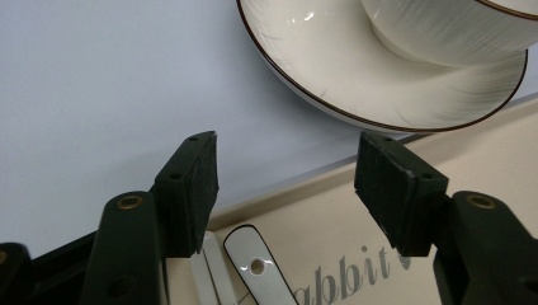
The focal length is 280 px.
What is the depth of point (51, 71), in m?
0.151
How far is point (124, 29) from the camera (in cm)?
17.1
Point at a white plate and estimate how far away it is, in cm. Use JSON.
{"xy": [388, 93], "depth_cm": 17.1}
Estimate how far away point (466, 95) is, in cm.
16.6
